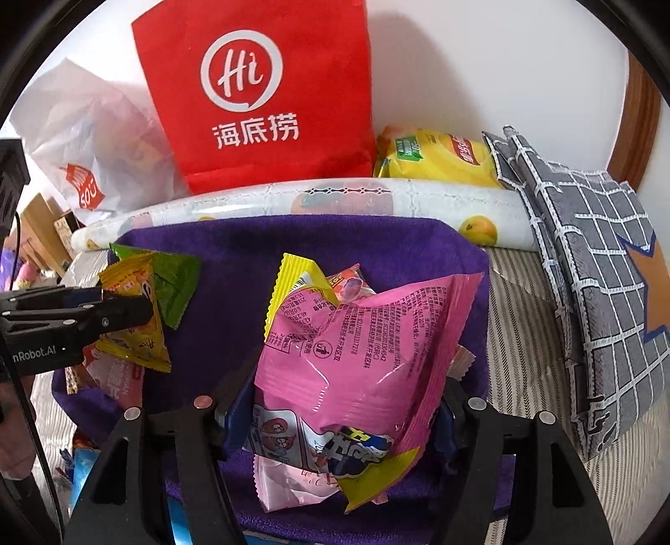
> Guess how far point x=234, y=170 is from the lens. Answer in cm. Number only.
23.9
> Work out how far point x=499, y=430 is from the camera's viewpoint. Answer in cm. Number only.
5.8
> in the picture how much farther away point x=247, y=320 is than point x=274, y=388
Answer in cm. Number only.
9.6
